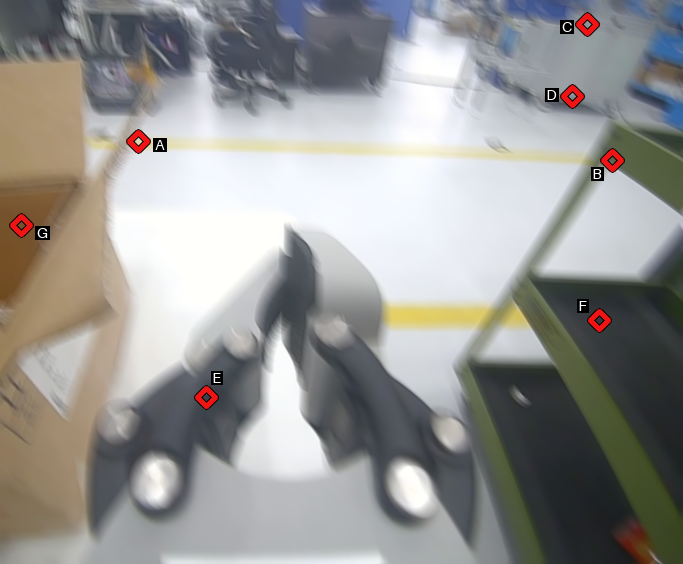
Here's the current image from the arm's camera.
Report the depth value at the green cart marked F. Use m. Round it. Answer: About 0.7 m
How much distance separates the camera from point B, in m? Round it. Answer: About 0.6 m
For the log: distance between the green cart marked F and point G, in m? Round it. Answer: About 0.9 m
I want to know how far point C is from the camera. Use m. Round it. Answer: About 3.0 m
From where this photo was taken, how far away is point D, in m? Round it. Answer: About 3.5 m
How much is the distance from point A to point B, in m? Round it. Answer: About 2.5 m
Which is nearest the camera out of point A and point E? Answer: Point E
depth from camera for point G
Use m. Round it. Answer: About 0.3 m
